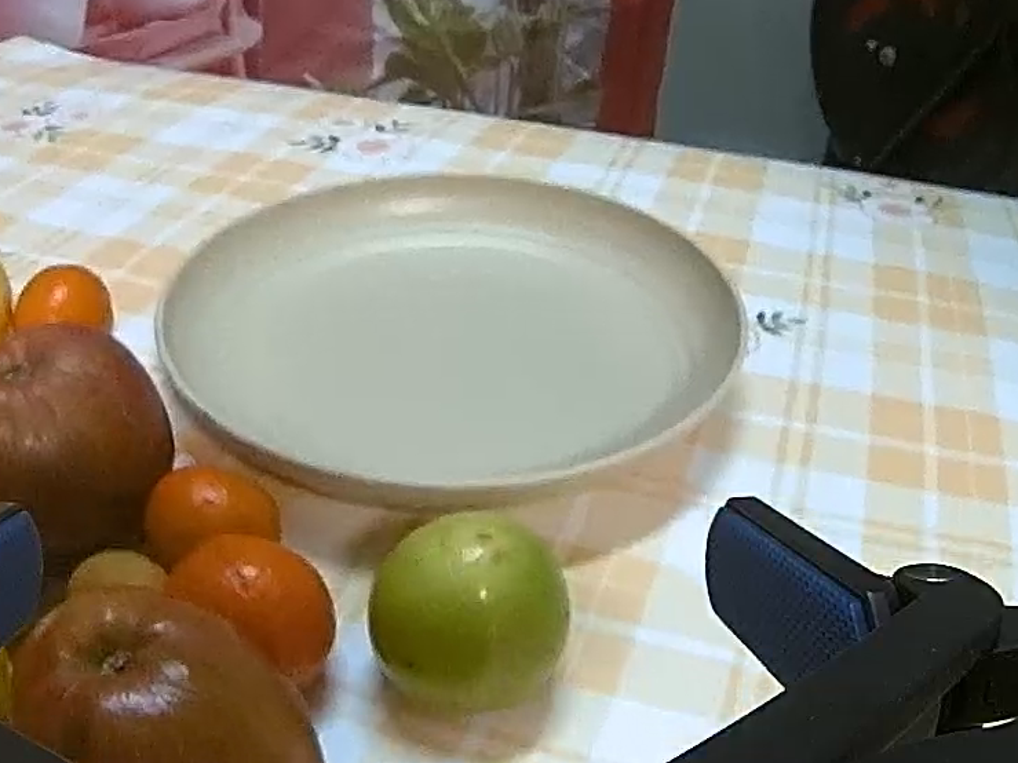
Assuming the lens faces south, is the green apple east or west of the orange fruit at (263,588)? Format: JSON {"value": "west"}
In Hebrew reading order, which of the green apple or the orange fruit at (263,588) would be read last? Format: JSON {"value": "the orange fruit"}
